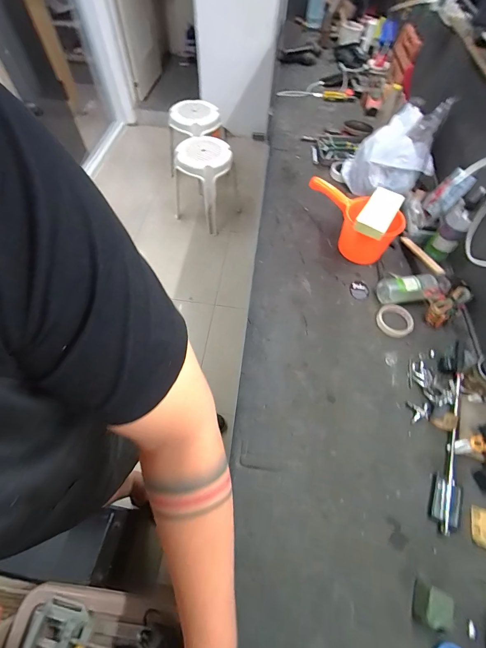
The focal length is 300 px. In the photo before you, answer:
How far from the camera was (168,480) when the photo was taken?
30.1cm

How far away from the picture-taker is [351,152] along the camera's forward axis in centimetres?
113.1

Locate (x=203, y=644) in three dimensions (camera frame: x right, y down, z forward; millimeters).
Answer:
(-41, 327, 302)

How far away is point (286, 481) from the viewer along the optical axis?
22.95 inches

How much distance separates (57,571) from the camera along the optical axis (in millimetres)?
840

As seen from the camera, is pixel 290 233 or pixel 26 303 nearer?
pixel 26 303

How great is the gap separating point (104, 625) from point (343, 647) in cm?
64.3

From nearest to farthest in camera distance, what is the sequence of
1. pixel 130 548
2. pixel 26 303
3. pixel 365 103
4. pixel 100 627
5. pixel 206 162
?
pixel 26 303 → pixel 100 627 → pixel 130 548 → pixel 365 103 → pixel 206 162

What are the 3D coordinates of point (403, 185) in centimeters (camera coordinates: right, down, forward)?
(54.2, -47.1, 100.0)

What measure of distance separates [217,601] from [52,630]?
30.89 inches

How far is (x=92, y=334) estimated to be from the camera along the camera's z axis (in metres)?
0.18

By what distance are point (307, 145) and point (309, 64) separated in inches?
32.72

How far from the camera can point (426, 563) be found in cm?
51.4

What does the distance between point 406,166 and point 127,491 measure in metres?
1.42

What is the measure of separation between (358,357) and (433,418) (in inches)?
7.71

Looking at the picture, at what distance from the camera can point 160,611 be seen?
0.75 m

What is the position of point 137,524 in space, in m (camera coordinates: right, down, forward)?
(-0.410, 0.778, 1.146)

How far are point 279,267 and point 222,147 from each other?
1254mm

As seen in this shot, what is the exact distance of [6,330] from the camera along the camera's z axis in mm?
143

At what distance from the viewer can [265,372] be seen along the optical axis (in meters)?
0.70

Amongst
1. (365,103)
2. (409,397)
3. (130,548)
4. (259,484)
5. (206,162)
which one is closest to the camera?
(259,484)

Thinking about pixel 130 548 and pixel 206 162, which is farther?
pixel 206 162

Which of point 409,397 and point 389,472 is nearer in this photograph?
point 389,472
